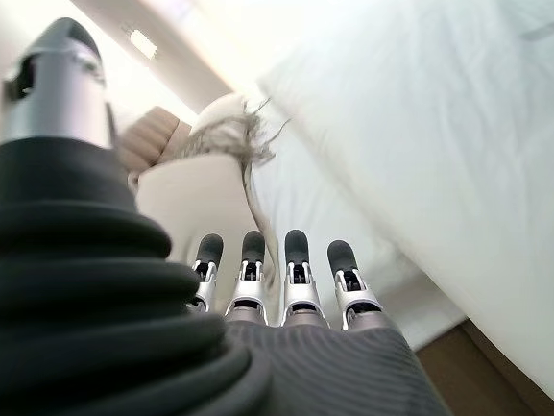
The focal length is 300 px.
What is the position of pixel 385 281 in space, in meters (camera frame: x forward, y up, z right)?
(0.488, -0.108, 0.161)

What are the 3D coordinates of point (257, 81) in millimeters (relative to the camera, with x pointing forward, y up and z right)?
(1312, 567, -87)

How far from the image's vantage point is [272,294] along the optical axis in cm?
53.0

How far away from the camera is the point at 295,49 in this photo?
100.4cm

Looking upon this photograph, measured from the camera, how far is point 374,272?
480mm

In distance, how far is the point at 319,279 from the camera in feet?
1.618

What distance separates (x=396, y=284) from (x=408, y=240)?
77 millimetres

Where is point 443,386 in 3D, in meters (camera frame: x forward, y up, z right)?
(0.463, -0.241, 0.223)

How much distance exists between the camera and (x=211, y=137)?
105.8 cm

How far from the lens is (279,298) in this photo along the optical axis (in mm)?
524

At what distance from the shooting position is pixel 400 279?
489 mm

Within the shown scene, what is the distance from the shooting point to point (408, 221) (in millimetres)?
454

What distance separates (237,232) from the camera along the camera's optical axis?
59.9 cm
